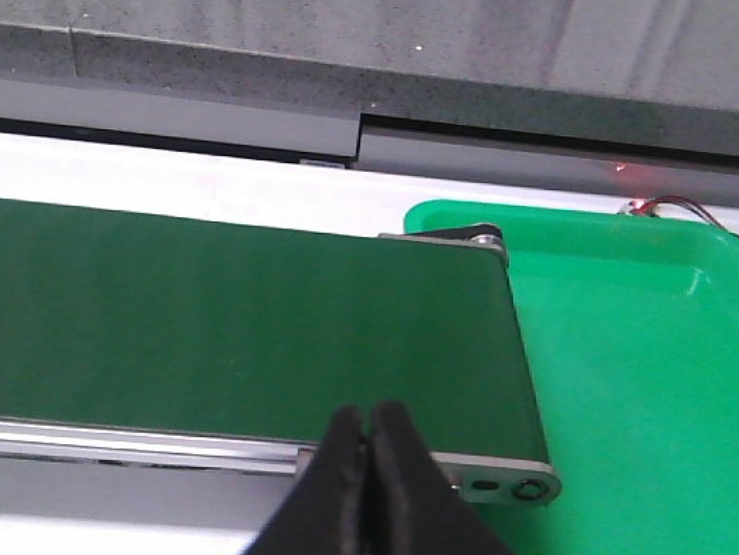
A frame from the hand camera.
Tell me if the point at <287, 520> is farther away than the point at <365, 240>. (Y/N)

N

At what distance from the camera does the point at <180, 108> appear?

56.1 cm

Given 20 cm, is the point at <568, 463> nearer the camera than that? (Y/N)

N

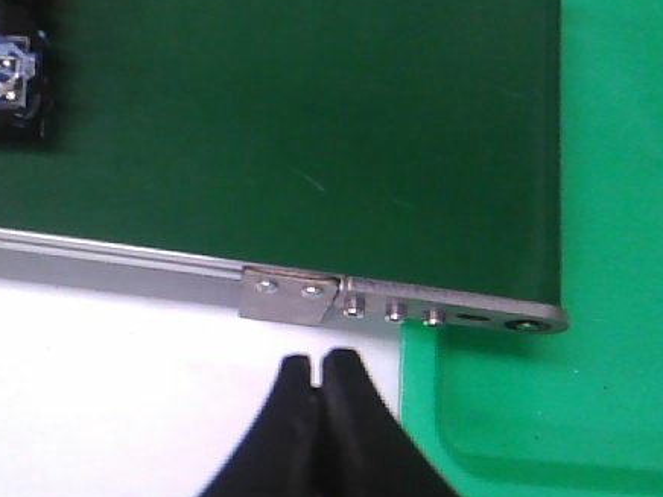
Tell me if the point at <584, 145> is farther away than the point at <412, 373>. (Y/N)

Y

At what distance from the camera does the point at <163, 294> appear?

30.8 cm

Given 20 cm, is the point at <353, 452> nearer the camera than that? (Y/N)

Y

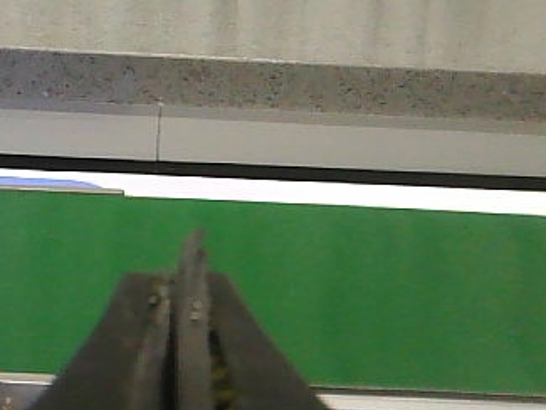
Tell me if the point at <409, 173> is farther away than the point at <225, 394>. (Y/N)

Y

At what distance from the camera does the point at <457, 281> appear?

40.0 cm

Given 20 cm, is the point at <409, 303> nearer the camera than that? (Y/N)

N

